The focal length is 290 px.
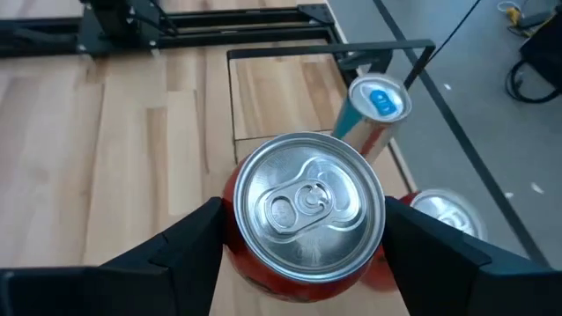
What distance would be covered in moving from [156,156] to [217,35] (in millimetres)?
249

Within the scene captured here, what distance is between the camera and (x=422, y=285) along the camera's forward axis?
7.8 centimetres

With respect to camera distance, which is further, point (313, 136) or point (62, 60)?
point (62, 60)

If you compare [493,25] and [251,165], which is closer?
[251,165]

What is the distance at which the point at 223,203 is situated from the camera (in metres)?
0.099

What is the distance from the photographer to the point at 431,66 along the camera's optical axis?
1.839 m

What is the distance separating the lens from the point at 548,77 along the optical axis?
1725 mm

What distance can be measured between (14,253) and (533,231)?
1.784m

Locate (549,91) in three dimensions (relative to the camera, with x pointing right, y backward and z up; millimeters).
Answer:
(1658, -1758, 408)

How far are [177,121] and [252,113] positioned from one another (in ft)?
0.366

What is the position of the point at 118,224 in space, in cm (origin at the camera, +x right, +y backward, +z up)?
(-19.5, -33.6, -8.0)

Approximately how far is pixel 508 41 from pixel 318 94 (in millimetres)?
2352

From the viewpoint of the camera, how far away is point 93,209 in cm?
34.2

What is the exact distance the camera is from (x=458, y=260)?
2.54 inches

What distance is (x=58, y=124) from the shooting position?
39.8cm

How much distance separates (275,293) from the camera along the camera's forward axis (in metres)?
0.095

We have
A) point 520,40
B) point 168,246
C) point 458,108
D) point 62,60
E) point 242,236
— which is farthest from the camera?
point 520,40

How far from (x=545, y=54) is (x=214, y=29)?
2120 millimetres

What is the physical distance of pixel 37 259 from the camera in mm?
309

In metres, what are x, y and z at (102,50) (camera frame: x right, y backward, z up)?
(-0.286, -0.449, 0.172)

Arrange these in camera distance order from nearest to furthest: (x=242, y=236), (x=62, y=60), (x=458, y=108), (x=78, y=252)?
(x=242, y=236)
(x=78, y=252)
(x=62, y=60)
(x=458, y=108)

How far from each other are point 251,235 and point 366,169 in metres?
0.048

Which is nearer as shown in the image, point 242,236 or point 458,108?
point 242,236
